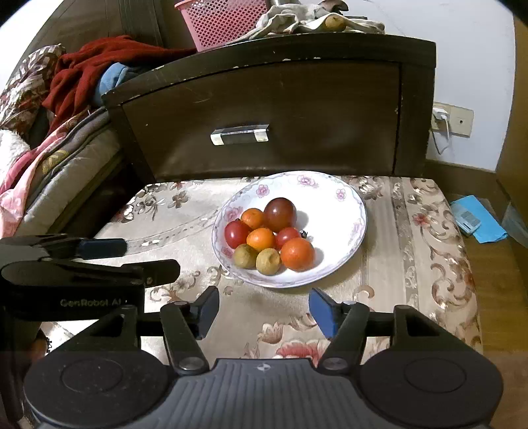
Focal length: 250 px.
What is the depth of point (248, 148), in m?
0.366
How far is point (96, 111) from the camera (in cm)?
37.2
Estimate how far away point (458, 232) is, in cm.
23.9
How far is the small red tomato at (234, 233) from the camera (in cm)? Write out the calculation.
Real size ≈ 3.1 cm
Opposite edges: (225, 239), (248, 226)
Apparent size = √((248 − 225)² + (239 − 226)²) = 26 px
Distance = focal length × real size ÷ apparent size = 250 × 3.1 ÷ 26 = 29.8 cm
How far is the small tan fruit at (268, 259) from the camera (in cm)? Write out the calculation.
Real size ≈ 2.8 cm
Opposite edges: (268, 248), (268, 275)
Apparent size = 275 − 248 = 27 px
Distance = focal length × real size ÷ apparent size = 250 × 2.8 ÷ 27 = 25.9 cm
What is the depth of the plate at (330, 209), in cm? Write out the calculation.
Real size ≈ 17.7 cm
Opposite edges: (213, 249), (364, 209)
Apparent size = √((364 − 213)² + (249 − 209)²) = 156 px
Distance = focal length × real size ÷ apparent size = 250 × 17.7 ÷ 156 = 28.4 cm
